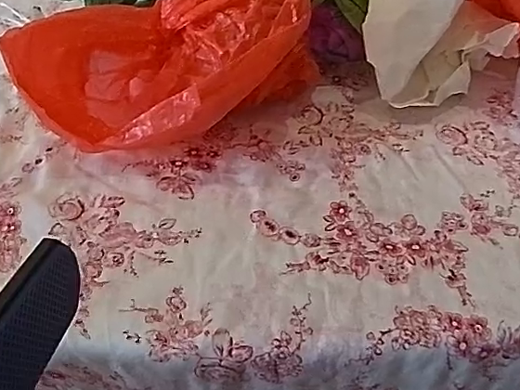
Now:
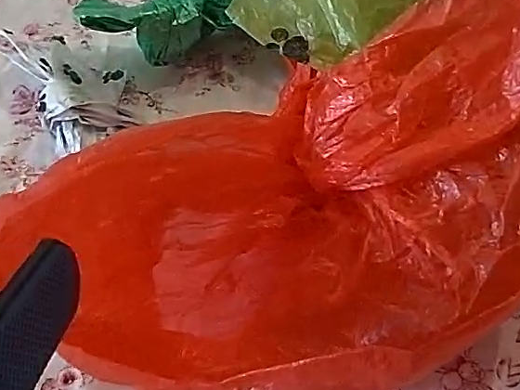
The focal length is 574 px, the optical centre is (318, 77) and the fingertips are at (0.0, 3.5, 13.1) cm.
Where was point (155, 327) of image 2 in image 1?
[83, 113]
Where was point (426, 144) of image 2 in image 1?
[210, 0]
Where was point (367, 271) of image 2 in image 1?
[184, 63]
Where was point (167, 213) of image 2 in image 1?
[91, 50]
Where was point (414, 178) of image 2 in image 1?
[206, 17]
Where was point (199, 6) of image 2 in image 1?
out of view
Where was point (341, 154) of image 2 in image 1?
[171, 12]
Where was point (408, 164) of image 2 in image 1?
[201, 11]
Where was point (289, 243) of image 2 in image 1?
[153, 67]
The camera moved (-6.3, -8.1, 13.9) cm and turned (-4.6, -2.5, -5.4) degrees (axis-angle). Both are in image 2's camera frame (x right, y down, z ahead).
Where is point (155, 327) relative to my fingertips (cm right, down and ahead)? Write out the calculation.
Match in image 1: (83, 113)
Lens distortion: too large to triangulate
Depth by eye: about 13.9 cm
Right of the camera: about -4.4 cm
Down from the camera: about 6.7 cm
From the fingertips = (right, down, depth) - fingertips = (-4.4, 6.7, 13.9) - (0.0, 3.5, 13.1) = (-4.4, 3.2, 0.8) cm
Would closing now pinch that exact spot? no
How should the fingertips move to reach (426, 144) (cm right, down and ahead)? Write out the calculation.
Match in image 1: (210, 0)
Lens distortion: small
Corrected for the turn = (210, 0) rotated by (4.6, 2.5, 5.4) degrees = (244, -56)
Disparity in y = -56 - 144 = -200 px
Pixels from centre = -56 - 77 = -133 px
Depth = (focal length * move down - pixels from centre * move ahead) / disparity = (574 * (-8.1) - (-133) * 13.9) / (-200) = (-4649.4 - (-1848.7)) / (-200) = -2800.7 / (-200) = 14.0 cm
Right of the camera = (x - centre x) * depth / focal length = (426 - 318) * 14.0 / 574 = 2.6 cm
Down from the camera = (y - centre y) * depth / focal length = (144 - 77) * 14.0 / 574 = 1.6 cm
From the fingertips = (right, down, depth) - fingertips = (2.6, 1.6, 14.0) - (0.0, 3.5, 13.1) = (2.6, -1.9, 0.9) cm
Would closing now pinch that exact spot? maybe
